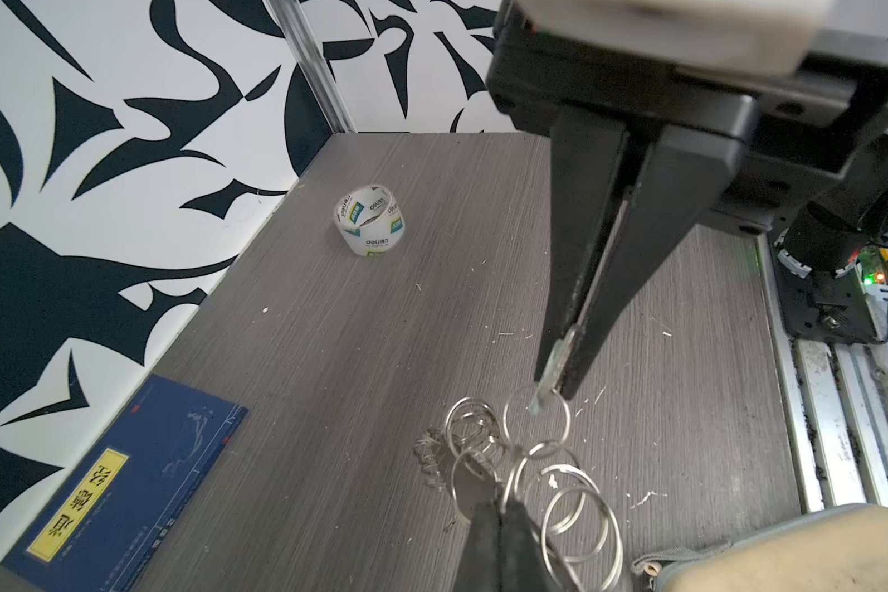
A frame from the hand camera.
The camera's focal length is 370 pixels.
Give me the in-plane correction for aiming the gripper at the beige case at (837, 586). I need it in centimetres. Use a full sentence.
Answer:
The in-plane displacement between the gripper axis and the beige case at (837, 586) amounts to 20.9 centimetres to the right and 15.4 centimetres down.
